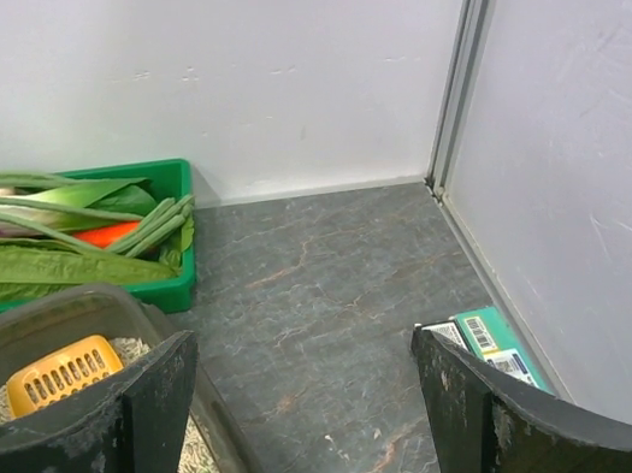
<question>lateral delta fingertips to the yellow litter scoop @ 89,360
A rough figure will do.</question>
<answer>Roughly 0.23 m left.</answer>
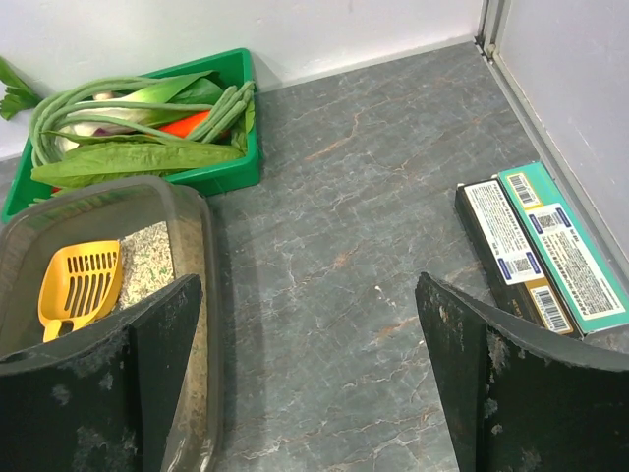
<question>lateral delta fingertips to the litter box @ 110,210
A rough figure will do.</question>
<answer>Roughly 0.25 m left.</answer>
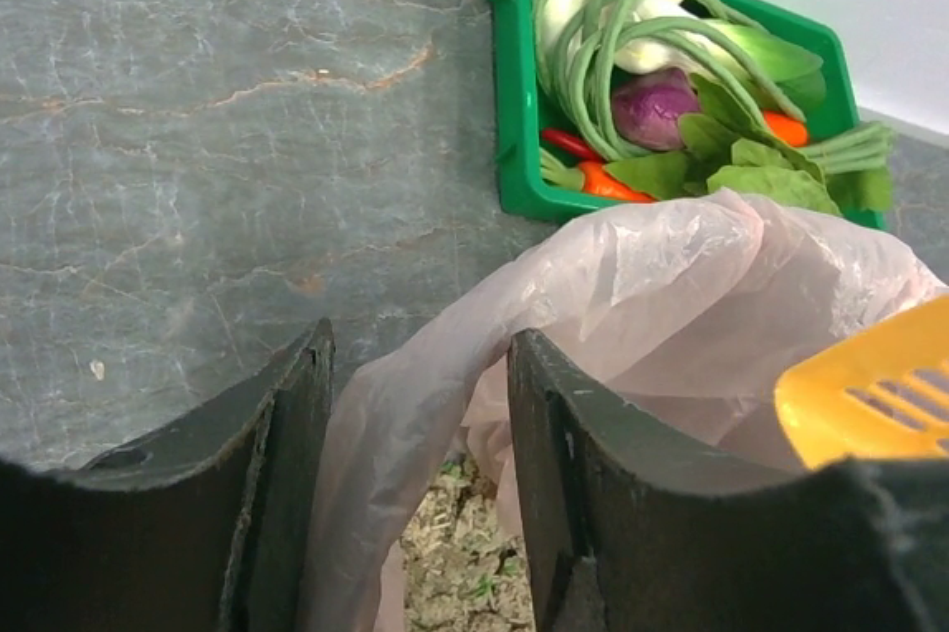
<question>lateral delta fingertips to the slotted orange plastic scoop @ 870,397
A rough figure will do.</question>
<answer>Roughly 0.10 m right.</answer>
